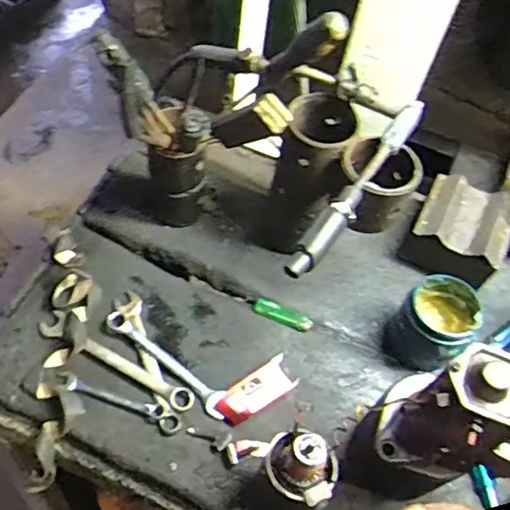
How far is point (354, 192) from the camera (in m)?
0.65
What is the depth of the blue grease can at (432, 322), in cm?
78.6
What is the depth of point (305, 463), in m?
0.59
